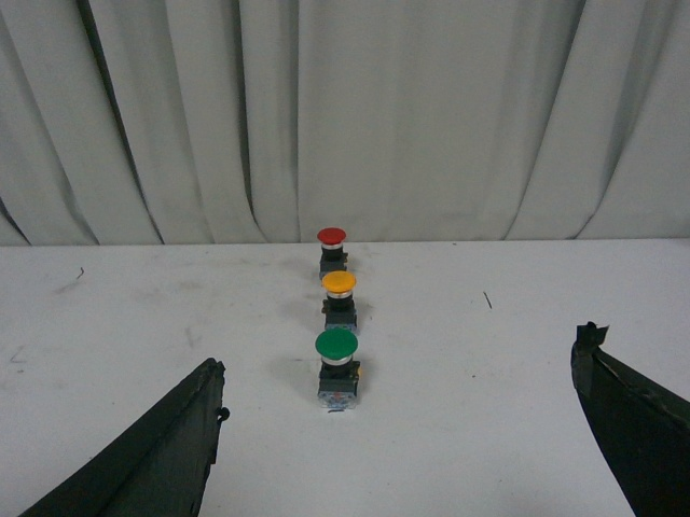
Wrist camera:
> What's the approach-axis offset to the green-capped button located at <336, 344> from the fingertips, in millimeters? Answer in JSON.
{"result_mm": 221}
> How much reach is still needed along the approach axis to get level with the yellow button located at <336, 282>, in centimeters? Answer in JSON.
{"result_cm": 32.1}
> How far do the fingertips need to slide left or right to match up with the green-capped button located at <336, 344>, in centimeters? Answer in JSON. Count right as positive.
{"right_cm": -1.7}
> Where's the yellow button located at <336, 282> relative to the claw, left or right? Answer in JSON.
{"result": "left"}
